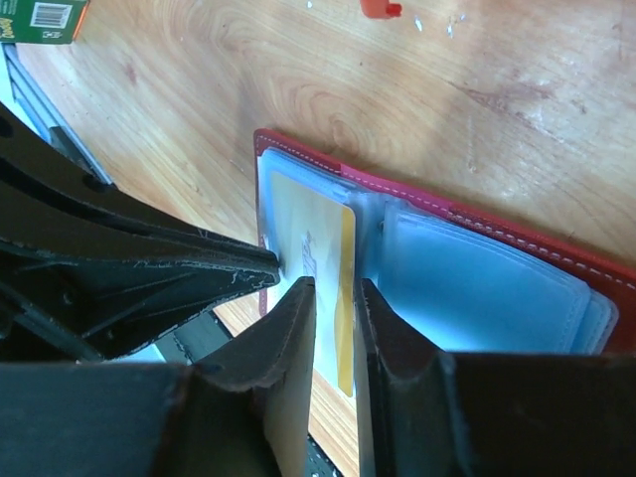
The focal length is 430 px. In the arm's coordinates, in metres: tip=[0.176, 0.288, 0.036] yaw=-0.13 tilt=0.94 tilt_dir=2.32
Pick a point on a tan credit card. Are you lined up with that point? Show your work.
Tan credit card: pixel (314, 221)
Spot straight below the gripper: (341, 277)
Error right in the picture ≈ -0.015 m
Error up in the picture ≈ 0.019 m
Picture right, in the arm's axes = (cos(yaw), sin(yaw)) = (cos(-0.13), sin(-0.13)) = (0.992, -0.130)
Picture up, in the arm's axes = (-sin(yaw), cos(yaw)) = (0.130, 0.992)
Move = error right × picture right + error up × picture up = -0.015 × (0.992, -0.130) + 0.019 × (0.130, 0.992) = (-0.012, 0.021) m
Goal = tip + move = (0.176, 0.288) + (-0.012, 0.021) = (0.164, 0.309) m
Distance to move = √((-0.012)² + 0.021²) = 0.024 m
Lined up (within 0.02 m)? 0.024 ≥ 0.02, so no
